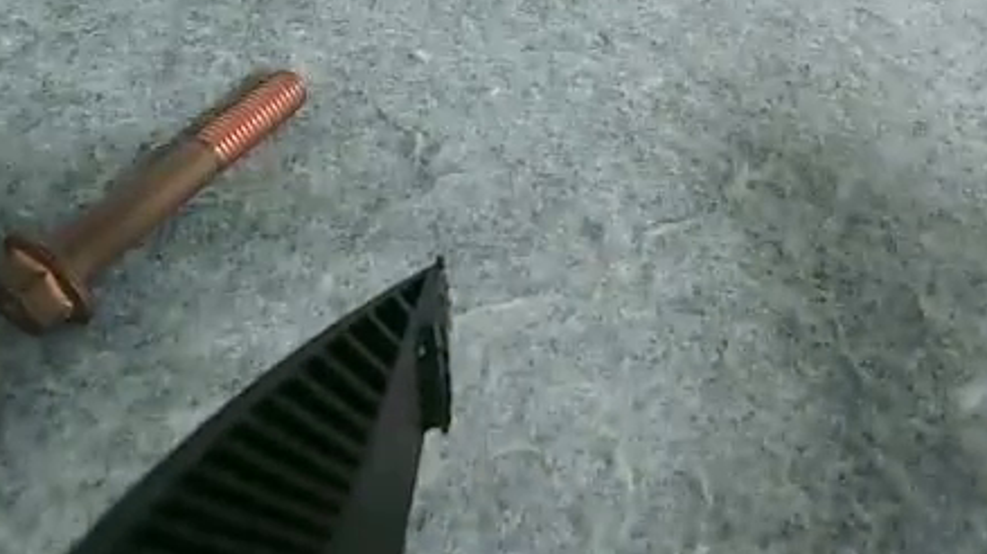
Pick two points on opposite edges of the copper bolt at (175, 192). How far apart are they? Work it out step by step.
Actual size ≈ 6.9 cm
Endpoints: (0, 307), (294, 114)
Size in the image = √((294 - 0)² + (307 - 114)²) = 352 px
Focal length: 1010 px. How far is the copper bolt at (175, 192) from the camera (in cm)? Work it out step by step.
Distance = focal length · actual size / size in the image = 1010 · 6.9 / 352 = 19.8 cm
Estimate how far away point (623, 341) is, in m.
0.226
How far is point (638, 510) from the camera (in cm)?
20.8
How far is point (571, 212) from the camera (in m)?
0.238
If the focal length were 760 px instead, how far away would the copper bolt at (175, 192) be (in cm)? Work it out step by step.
Distance = focal length · actual size / size in the image = 760 · 6.9 / 352 = 14.9 cm
